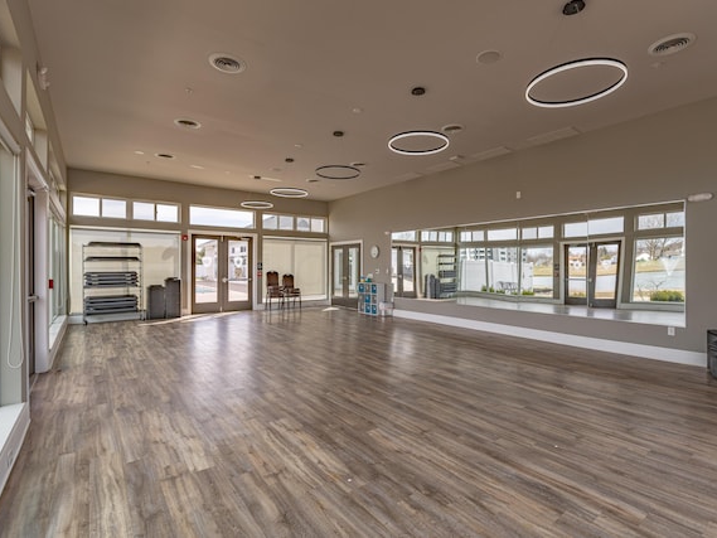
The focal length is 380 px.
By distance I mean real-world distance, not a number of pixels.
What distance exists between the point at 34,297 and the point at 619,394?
6.82 metres

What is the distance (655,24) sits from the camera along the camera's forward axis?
11.1ft

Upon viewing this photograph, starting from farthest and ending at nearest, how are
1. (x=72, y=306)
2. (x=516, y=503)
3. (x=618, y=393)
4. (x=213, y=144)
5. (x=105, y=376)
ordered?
(x=72, y=306) → (x=213, y=144) → (x=105, y=376) → (x=618, y=393) → (x=516, y=503)

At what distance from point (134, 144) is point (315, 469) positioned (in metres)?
7.10

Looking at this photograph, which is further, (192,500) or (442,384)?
(442,384)

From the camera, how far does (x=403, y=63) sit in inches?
166

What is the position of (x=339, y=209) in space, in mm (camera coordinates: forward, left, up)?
(12330, 596, 1943)

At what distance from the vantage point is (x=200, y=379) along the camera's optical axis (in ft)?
14.7

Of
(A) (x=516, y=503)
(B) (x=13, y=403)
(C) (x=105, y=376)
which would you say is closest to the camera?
(A) (x=516, y=503)

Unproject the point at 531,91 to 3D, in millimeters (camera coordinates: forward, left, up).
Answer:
(3936, -1854, 1904)

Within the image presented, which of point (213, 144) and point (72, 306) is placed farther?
point (72, 306)

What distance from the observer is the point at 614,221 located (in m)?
5.98

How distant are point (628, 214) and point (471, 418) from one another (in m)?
4.69

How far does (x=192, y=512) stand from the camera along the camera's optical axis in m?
2.09

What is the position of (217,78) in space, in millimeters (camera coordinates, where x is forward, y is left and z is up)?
(4635, 1701, 2309)

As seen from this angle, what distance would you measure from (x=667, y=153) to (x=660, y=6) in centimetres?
287

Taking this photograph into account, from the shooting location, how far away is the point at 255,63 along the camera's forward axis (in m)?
4.28

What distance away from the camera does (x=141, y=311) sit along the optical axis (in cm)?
963

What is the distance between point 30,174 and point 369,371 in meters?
4.39

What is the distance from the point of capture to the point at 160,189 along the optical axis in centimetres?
1010

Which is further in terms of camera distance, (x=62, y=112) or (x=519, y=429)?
(x=62, y=112)

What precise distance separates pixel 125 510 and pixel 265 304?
380 inches

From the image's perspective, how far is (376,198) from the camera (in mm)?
10799
